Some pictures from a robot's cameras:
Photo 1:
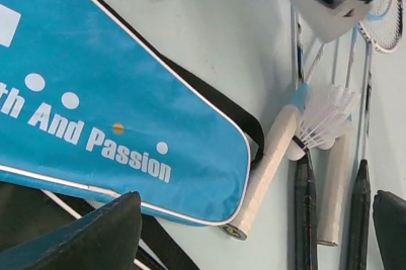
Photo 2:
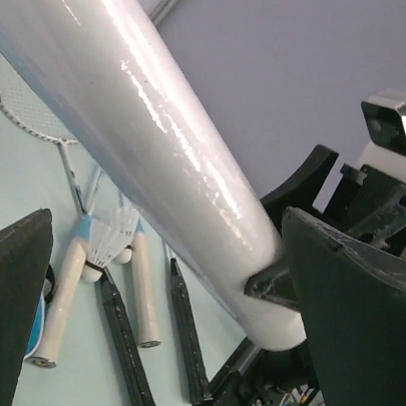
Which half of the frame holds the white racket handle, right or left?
left

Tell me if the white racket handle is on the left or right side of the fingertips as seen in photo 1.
right

